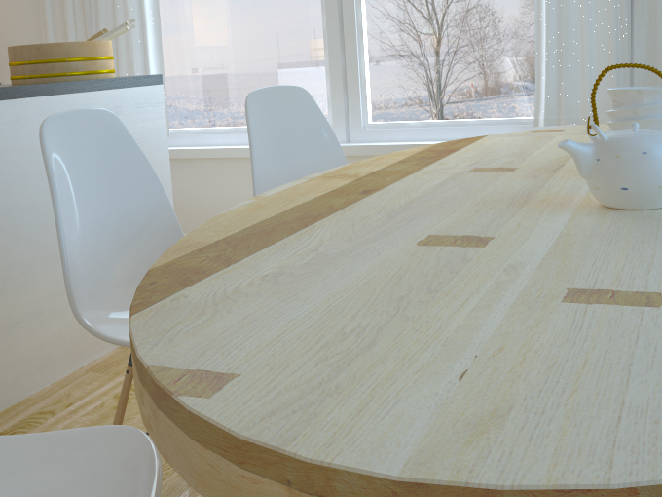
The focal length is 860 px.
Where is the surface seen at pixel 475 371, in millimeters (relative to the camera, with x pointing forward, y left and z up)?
(687, -112, -95)

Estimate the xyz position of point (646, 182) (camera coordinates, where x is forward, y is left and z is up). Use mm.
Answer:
(1222, -445, 93)

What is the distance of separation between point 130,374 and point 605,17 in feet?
8.48

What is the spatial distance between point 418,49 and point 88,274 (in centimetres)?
264

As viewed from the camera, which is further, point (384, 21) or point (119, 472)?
point (384, 21)

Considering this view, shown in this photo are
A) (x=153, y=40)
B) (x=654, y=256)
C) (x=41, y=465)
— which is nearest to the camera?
(x=654, y=256)

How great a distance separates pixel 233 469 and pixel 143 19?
4050 millimetres

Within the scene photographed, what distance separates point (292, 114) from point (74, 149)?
0.89 meters

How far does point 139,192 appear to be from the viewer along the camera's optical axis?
1927 millimetres

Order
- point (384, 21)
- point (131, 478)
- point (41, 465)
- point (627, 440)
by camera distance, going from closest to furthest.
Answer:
1. point (627, 440)
2. point (131, 478)
3. point (41, 465)
4. point (384, 21)

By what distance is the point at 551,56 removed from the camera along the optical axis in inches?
142

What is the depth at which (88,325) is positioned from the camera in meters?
1.65

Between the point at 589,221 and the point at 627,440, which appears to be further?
the point at 589,221

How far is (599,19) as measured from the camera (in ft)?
11.4

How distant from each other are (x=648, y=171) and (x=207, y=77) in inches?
139

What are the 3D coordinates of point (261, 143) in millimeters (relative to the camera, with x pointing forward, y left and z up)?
(2412, 196, 295)

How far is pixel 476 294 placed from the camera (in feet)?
2.92

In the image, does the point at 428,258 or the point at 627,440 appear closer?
the point at 627,440

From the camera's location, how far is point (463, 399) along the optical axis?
64cm

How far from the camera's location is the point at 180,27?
176 inches

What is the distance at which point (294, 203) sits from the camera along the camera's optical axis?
1504 millimetres

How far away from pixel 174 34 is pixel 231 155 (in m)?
0.75

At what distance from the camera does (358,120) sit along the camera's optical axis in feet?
13.7
